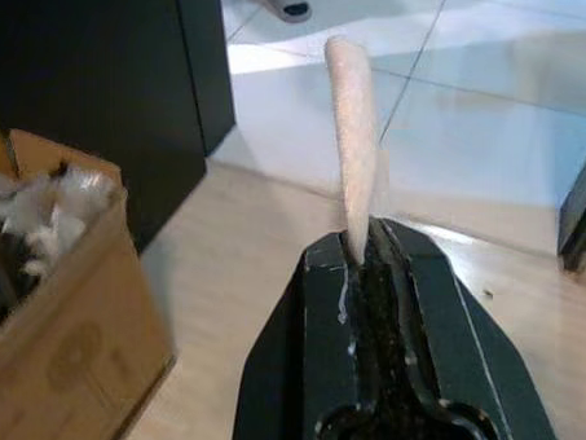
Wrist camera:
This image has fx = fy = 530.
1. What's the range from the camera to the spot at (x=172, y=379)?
Around 32.1 in.
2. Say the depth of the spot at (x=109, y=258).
Around 22.6 in.
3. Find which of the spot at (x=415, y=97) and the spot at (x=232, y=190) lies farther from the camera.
The spot at (x=415, y=97).
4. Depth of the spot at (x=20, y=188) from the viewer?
Around 19.8 in.
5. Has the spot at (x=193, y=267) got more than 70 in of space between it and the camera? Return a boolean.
False
